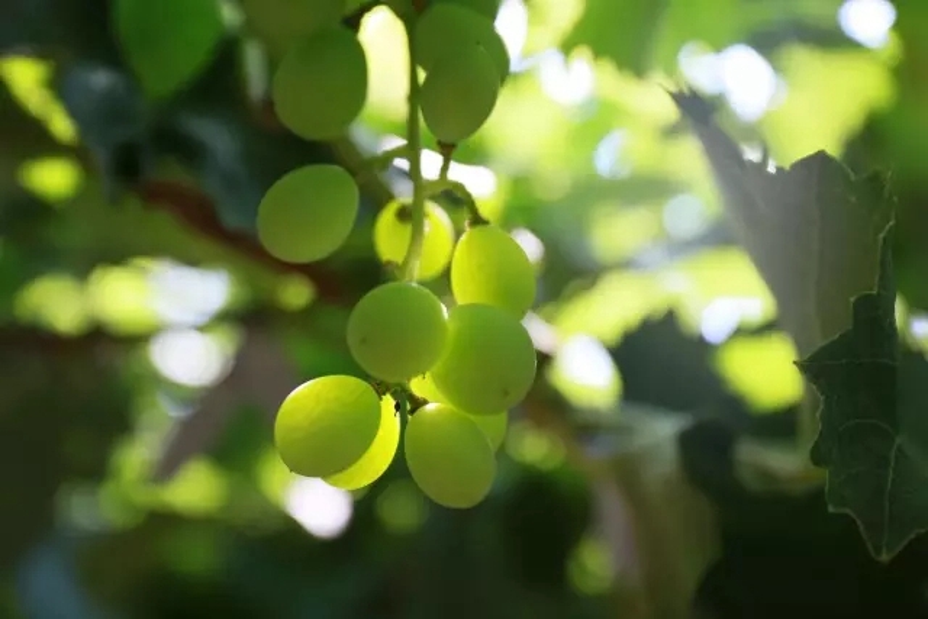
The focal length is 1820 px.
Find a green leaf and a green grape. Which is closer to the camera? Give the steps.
Green leaf: pixel (799, 226), depth: about 33.5 cm
Green grape: pixel (321, 84), depth: about 29.9 cm
Compare the depths: 29.9 < 33.5
Closer: green grape
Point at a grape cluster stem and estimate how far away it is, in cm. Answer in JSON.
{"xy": [415, 164], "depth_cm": 29.7}
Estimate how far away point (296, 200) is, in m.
0.300
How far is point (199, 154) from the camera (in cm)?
44.8
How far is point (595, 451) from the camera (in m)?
0.475
